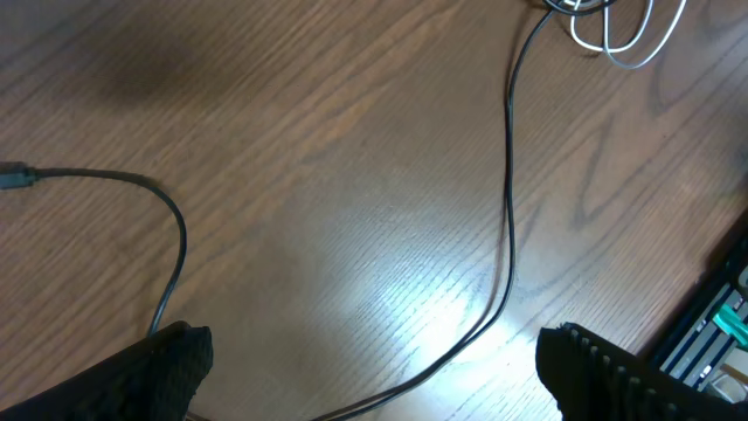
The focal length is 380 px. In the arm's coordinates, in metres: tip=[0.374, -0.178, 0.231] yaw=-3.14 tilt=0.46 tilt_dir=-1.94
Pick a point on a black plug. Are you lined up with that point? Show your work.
Black plug: at (19, 177)
Where the gripper would land: (326, 241)
Error right in the image ≈ -0.228 m
Error up in the image ≈ 0.050 m
Image right, in the arm's axes = (cos(yaw), sin(yaw)) = (cos(-3.14), sin(-3.14)) = (-1.000, -0.002)
Image up, in the arm's axes = (-sin(yaw), cos(yaw)) = (0.002, -1.000)
Move = error right × image right + error up × image up = -0.228 × (-1.000, -0.002) + 0.050 × (0.002, -1.000) = (0.228, -0.050) m
Target = tip + move = (0.374, -0.178) + (0.228, -0.050) = (0.602, -0.228) m
Distance to move = √(0.228² + (-0.050)²) = 0.233 m
Lined up (within 0.02 m)? 0.233 ≥ 0.02, so no
